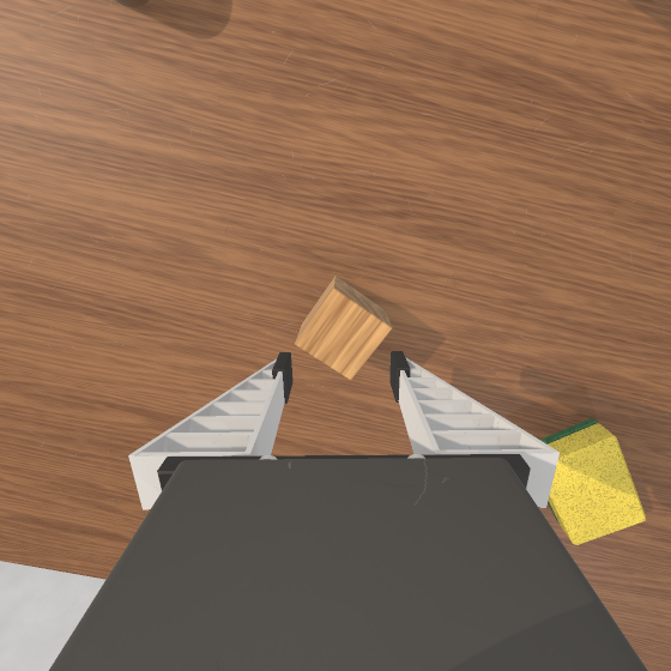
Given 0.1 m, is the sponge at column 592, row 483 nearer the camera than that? No
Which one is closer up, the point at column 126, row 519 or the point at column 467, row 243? The point at column 467, row 243
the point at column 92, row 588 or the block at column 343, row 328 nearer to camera The block at column 343, row 328
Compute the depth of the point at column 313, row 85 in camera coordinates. 0.202 m
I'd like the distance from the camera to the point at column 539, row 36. 0.192 m
